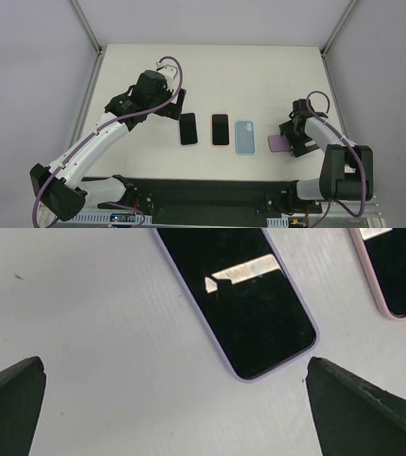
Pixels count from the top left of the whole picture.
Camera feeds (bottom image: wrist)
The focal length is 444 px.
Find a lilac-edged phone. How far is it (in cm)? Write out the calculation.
Location: (236, 278)
Edge pixels: (195, 302), (277, 256)
Span in the image = sqrt((277 - 195)^2 + (302 - 256)^2) = 94 px
Real span ≈ 7.2 cm
Distance from the camera = focal length * real span / span in the image = 444 * 7.2 / 94 = 34.0 cm
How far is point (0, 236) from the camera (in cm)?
33.9
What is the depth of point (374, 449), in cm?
9.8
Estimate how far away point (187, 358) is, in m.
0.349
